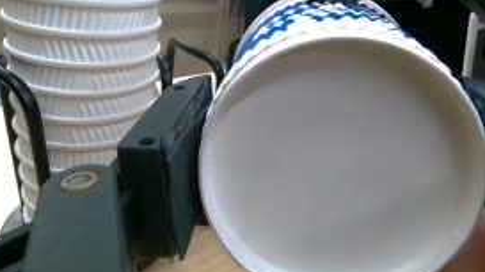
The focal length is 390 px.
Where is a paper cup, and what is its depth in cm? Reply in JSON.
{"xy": [343, 155], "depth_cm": 8.2}
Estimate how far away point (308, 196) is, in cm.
8.4
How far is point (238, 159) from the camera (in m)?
0.08
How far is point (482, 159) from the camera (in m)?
0.08
